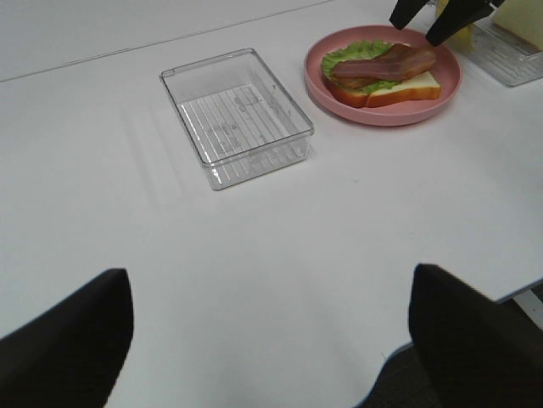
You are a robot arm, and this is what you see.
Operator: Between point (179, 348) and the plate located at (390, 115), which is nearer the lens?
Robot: point (179, 348)
